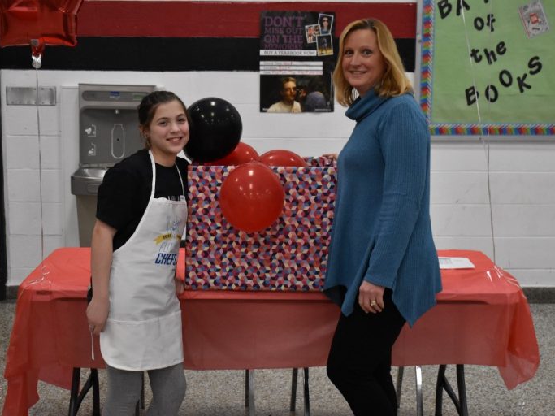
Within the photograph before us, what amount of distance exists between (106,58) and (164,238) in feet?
7.57

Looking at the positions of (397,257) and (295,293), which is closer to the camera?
(397,257)

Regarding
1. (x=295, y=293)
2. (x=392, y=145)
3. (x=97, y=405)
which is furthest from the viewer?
(x=97, y=405)

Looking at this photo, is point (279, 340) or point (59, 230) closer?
point (279, 340)

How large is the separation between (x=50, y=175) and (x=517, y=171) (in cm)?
276

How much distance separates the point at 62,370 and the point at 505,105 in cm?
290

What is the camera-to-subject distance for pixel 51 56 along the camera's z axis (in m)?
3.93

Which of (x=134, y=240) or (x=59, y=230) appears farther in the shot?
(x=59, y=230)

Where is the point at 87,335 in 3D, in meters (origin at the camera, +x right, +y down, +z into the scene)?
(-0.60, 0.40, 2.17)

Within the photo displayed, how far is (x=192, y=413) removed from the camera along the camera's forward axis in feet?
9.01

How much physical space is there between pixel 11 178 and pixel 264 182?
257 centimetres

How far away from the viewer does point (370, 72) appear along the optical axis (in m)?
1.85

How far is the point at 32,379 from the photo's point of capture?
221 centimetres

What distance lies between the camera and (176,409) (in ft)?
6.68

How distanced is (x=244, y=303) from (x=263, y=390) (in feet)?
3.16

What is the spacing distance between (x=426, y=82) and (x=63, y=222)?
2.27 m

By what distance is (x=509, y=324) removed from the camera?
2194mm

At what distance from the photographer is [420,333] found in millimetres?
2228

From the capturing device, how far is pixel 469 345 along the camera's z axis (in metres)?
2.22

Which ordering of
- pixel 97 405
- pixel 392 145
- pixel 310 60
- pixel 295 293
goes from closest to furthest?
pixel 392 145 → pixel 295 293 → pixel 97 405 → pixel 310 60

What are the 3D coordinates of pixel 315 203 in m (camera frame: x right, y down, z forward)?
(0.11, -0.01, 2.08)

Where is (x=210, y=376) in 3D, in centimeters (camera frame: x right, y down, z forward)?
(-30, 76, 311)

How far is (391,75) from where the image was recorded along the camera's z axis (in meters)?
1.83
